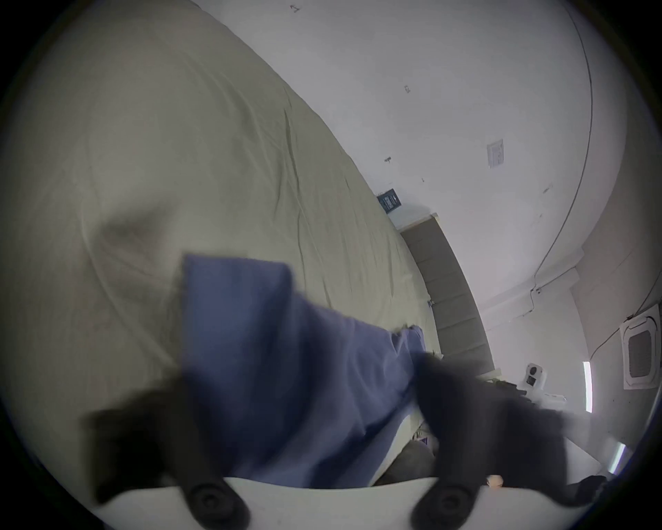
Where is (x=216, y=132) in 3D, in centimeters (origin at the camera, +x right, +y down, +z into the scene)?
(-10.8, -12.6, 13.5)

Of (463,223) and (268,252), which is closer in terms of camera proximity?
(268,252)

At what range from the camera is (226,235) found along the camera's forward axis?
0.12m

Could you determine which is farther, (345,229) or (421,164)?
(421,164)

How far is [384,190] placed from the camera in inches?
48.59

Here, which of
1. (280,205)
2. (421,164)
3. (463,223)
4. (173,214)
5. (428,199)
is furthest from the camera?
(463,223)

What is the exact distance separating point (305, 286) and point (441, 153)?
1304mm

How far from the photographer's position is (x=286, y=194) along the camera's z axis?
20.8cm

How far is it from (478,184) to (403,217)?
693 millimetres

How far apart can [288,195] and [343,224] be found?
14.7 centimetres

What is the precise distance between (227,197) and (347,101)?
96.0cm

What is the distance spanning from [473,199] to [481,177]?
0.22 metres

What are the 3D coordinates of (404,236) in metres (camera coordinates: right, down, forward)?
(0.536, -0.216, 1.368)

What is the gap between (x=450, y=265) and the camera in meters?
1.09

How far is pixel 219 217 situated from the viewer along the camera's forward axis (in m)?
0.12

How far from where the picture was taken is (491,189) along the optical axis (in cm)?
119.1

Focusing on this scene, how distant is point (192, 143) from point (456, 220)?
1.84m

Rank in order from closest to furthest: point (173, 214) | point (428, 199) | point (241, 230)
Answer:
point (173, 214) < point (241, 230) < point (428, 199)

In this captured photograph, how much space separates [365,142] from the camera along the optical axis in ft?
3.06

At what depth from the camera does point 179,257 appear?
0.283 feet

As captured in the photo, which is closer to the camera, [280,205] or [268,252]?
[268,252]

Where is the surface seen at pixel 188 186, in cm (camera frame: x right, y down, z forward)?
(-9.6, -5.4, 10.2)

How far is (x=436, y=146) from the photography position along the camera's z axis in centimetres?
94.2
